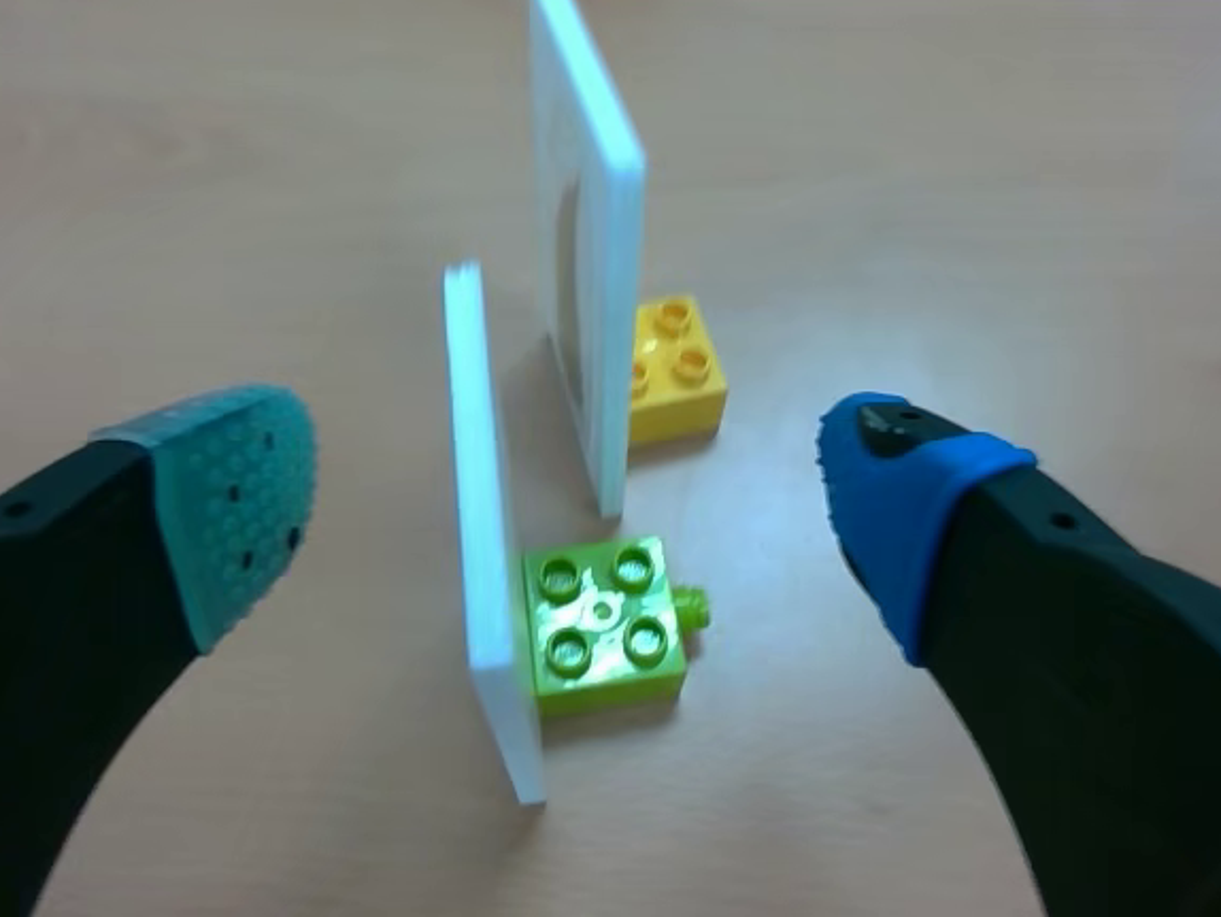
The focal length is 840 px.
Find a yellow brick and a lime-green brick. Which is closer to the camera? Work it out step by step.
Yellow brick: pixel (677, 369), depth ≈ 21.4 cm
Lime-green brick: pixel (605, 628), depth ≈ 18.3 cm
Compare the depths: 18.3 < 21.4
Answer: lime-green brick
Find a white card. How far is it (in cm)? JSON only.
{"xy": [586, 149], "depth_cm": 13.6}
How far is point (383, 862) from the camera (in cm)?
18.1
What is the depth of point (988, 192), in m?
0.296
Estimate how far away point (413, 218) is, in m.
0.281
